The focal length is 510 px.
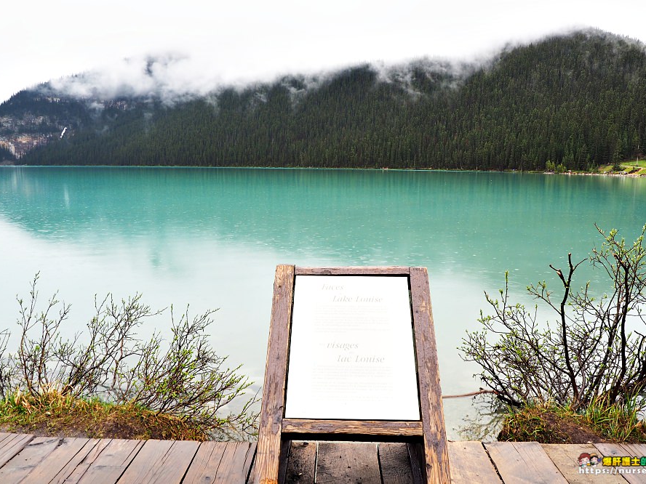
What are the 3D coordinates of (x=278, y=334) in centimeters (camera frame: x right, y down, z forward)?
(-23, 47, 262)

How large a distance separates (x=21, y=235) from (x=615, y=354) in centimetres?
2108

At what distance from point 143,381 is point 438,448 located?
10.4 ft

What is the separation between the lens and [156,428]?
3805 mm

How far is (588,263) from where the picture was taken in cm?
1296

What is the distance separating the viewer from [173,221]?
24.4 m

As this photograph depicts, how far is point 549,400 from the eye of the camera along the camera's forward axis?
3891 millimetres

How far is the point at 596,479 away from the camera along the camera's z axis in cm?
278

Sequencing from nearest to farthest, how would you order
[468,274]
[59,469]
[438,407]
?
[438,407], [59,469], [468,274]

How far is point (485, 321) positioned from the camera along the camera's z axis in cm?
436

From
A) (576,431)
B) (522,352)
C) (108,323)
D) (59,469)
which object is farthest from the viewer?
(108,323)

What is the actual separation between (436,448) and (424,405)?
0.19m

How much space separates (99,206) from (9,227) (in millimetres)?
9449

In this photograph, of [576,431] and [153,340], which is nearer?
[576,431]

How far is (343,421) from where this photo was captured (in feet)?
7.72

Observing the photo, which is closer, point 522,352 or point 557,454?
point 557,454

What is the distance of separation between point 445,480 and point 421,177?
240ft

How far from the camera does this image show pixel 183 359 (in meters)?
4.20

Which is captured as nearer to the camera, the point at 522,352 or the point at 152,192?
the point at 522,352

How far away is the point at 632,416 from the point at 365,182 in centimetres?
5712

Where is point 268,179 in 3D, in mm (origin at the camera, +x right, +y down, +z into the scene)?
(-7206, -8283, 68447)

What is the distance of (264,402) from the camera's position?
2.44m

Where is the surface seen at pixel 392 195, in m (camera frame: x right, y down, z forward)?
(5.28, -3.51, 38.85)
